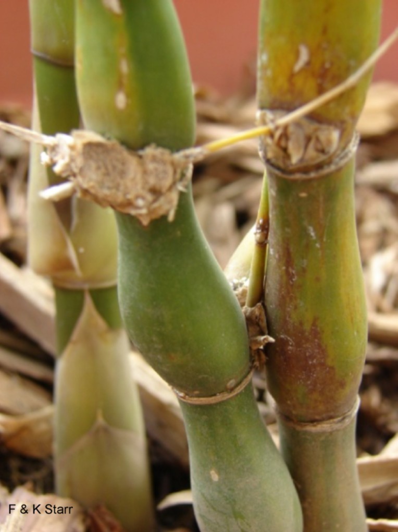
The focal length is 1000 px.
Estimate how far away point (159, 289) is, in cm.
26.8
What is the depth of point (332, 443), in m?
0.320
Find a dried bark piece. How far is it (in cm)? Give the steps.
Pixel: (121, 174)
Endpoints: (47, 152), (184, 190)
Span in pixels = sqrt((184 - 47)**2 + (190 - 152)**2) = 142 px
Real span ~ 3.5 cm
Depth = focal length * real span / span in pixels = 1000 * 3.5 / 142 = 24.6 cm
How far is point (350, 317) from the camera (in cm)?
29.3
